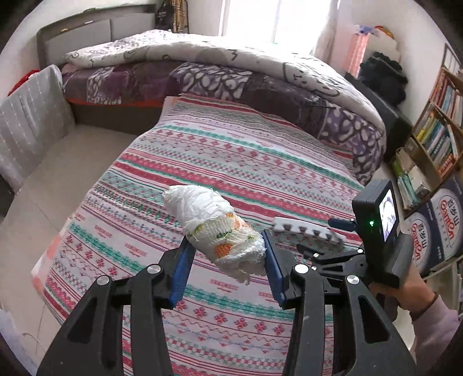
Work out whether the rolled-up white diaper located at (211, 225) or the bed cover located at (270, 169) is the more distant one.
The bed cover, by depth.
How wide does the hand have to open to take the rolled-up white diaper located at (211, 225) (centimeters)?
3.1 centimeters
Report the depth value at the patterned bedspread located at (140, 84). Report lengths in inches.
Maybe 21.1 inches.
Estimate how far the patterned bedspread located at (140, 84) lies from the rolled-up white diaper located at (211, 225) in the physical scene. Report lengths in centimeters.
I'd say 69.7 centimeters.
